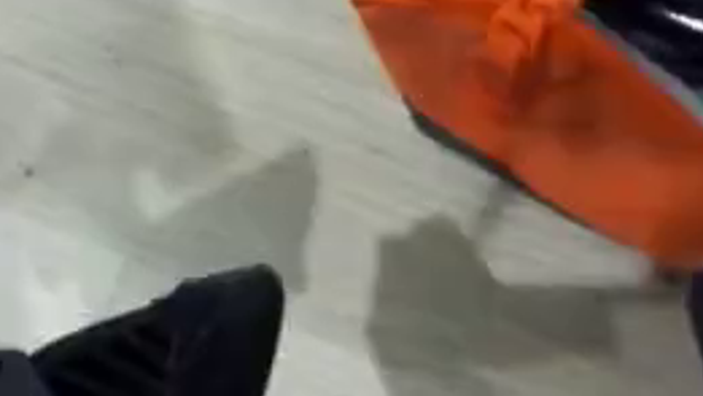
Of the spot at (x=68, y=144) and the spot at (x=464, y=195), the camera is farther from the spot at (x=68, y=144).
The spot at (x=74, y=154) lies at roughly 0.369 meters from the camera.
The estimated distance from the spot at (x=68, y=144) to the spot at (x=464, y=195) is 0.149 meters.
The distance from the camera to the spot at (x=65, y=203) is 0.371 meters.
The camera depth at the spot at (x=47, y=84) is 0.372 meters.
